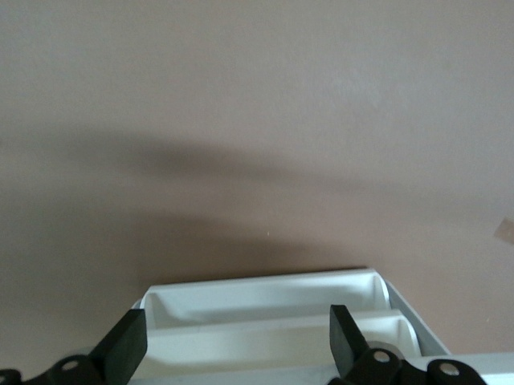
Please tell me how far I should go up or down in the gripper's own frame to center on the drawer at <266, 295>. down 0.061 m
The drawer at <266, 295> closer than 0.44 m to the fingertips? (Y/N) Y
